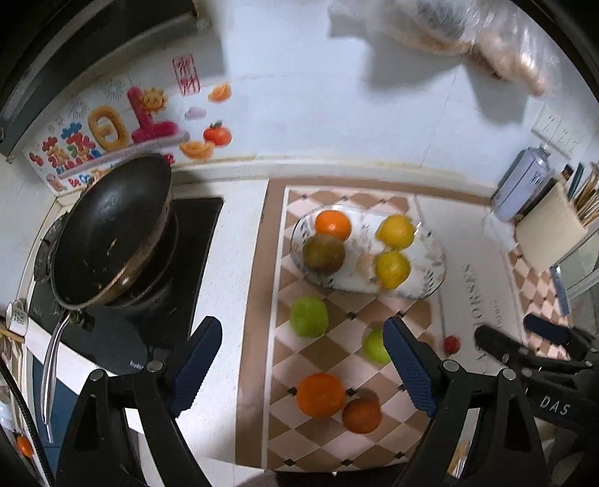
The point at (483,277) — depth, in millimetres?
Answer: About 368 mm
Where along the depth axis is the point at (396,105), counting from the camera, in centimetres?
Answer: About 32.9 cm
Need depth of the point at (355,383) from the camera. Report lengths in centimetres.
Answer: About 29.5 cm
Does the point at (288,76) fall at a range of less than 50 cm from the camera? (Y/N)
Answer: Y
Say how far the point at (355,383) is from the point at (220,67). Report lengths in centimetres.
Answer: About 55.0 cm
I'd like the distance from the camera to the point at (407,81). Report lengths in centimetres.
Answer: About 28.0 cm
